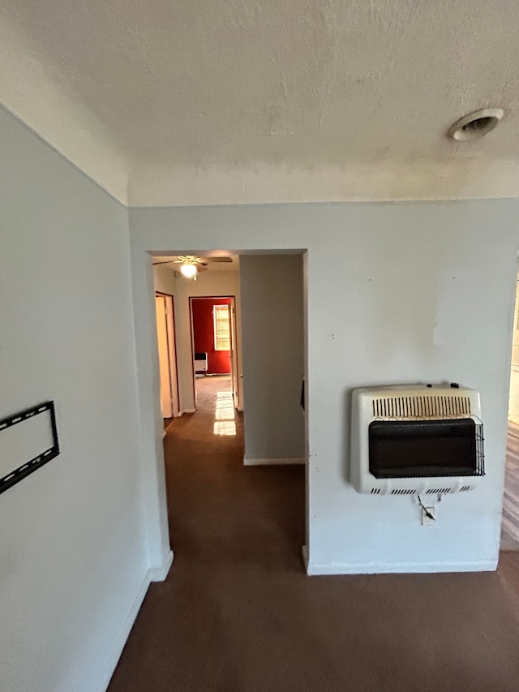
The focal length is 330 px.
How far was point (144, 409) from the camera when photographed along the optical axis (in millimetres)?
1841

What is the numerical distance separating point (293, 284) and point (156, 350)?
1731 millimetres

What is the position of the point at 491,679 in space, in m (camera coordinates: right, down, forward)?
(0.98, 1.41, 1.41)

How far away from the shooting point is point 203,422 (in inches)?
191

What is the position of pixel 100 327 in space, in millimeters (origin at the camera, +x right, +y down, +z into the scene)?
(-679, -80, 1430)

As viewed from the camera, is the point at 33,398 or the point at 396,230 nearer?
the point at 33,398

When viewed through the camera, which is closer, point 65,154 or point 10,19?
point 10,19

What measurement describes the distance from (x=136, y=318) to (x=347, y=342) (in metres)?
1.13

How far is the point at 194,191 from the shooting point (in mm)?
1699

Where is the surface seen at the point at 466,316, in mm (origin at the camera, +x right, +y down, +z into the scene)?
(1092, -154, 1760)

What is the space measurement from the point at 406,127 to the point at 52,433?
1726 millimetres

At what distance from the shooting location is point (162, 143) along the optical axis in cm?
144

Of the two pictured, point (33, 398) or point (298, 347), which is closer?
point (33, 398)

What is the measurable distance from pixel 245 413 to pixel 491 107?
2.90 m

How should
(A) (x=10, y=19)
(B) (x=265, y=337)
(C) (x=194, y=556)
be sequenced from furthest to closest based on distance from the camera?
(B) (x=265, y=337), (C) (x=194, y=556), (A) (x=10, y=19)

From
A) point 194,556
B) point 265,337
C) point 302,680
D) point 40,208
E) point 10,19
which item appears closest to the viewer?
point 10,19

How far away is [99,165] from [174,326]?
12.5 feet

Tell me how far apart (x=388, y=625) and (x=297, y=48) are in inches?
94.3

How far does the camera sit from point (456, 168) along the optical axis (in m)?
1.65

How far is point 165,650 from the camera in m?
1.55

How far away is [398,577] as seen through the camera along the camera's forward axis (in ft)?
6.38

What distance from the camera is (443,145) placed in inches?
58.4

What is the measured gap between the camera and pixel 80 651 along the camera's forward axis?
1.20 m
